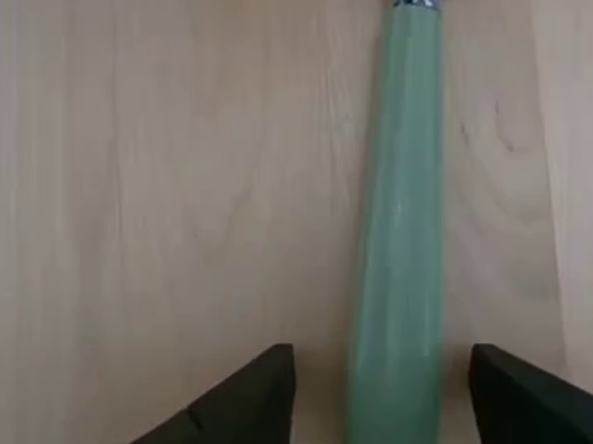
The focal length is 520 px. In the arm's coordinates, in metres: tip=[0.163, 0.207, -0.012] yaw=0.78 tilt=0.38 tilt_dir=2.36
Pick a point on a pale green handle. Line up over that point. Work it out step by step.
Pale green handle: pixel (397, 337)
Where the gripper would land: (379, 363)
Gap right in the picture ≈ 0.001 m
Gap up in the picture ≈ 0.007 m
Picture right, in the arm's axes = (cos(yaw), sin(yaw)) = (cos(0.78), sin(0.78)) = (0.711, 0.703)
Picture up, in the arm's axes = (-sin(yaw), cos(yaw)) = (-0.703, 0.711)
Move = gap right × picture right + gap up × picture up = 0.001 × (0.711, 0.703) + 0.007 × (-0.703, 0.711) = (-0.004, 0.006) m
Goal = tip + move = (0.163, 0.207) + (-0.004, 0.006) = (0.159, 0.213) m
Distance to move = √((-0.004)² + 0.006²) = 0.007 m
Lined up before moving (within 0.02 m)? 0.007 < 0.02, so yes
